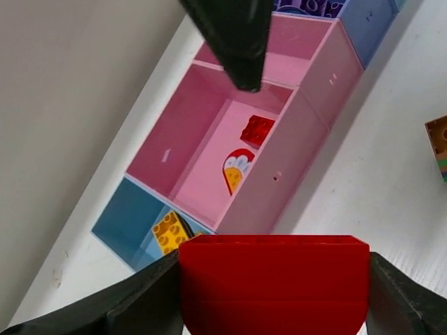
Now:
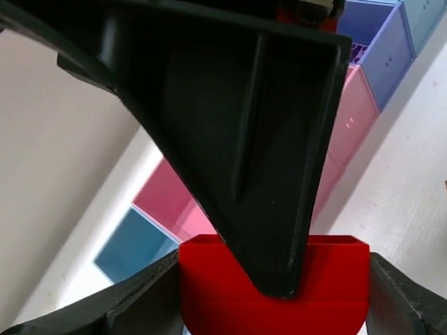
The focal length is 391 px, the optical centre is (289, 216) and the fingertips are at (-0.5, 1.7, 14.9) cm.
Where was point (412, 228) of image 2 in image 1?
[397, 175]
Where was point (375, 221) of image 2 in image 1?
[361, 174]
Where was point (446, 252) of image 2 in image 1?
[430, 197]
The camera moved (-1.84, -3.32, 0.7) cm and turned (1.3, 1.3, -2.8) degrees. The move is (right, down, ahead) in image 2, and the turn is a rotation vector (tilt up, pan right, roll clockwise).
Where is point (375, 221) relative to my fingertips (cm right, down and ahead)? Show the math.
Same point in image 1: (361, 174)
Lens distortion: small
Corrected for the turn = (361, 174) rotated by (-1.3, -1.3, 2.8) degrees = (353, 186)
Parallax in y = 186 - 221 = -35 px
Pixels from centre = 186 - 216 = -30 px
Depth = (focal length · move down - pixels from centre · move ahead) / parallax = (391 · (-3.32) - (-30) · 0.7) / (-35) = (-1298.12 - (-21)) / (-35) = -1277.12 / (-35) = 36.5 cm
Right of the camera = (x - centre x) · depth / focal length = (375 - 289) · 36.5 / 391 = 8.0 cm
Down from the camera = (y - centre y) · depth / focal length = (221 - 216) · 36.5 / 391 = 0.5 cm
From the fingertips = (right, down, depth) - fingertips = (8.0, 0.5, 36.5) - (-0.5, 1.7, 14.9) = (8.5, -1.2, 21.6) cm
Would the fingertips close on that exact spot? no
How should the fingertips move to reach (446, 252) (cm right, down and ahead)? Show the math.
Same point in image 1: (430, 197)
Lens distortion: small
Corrected for the turn = (430, 197) rotated by (-1.3, -1.3, 2.8) degrees = (421, 213)
Parallax in y = 213 - 252 = -39 px
Pixels from centre = 213 - 216 = -3 px
Depth = (focal length · move down - pixels from centre · move ahead) / parallax = (391 · (-3.32) - (-3) · 0.7) / (-39) = (-1298.12 - (-2.1)) / (-39) = -1296.02 / (-39) = 33.2 cm
Right of the camera = (x - centre x) · depth / focal length = (446 - 289) · 33.2 / 391 = 13.3 cm
Down from the camera = (y - centre y) · depth / focal length = (252 - 216) · 33.2 / 391 = 3.1 cm
From the fingertips = (right, down, depth) - fingertips = (13.3, 3.1, 33.2) - (-0.5, 1.7, 14.9) = (13.8, 1.4, 18.3) cm
Would the fingertips close on that exact spot? no
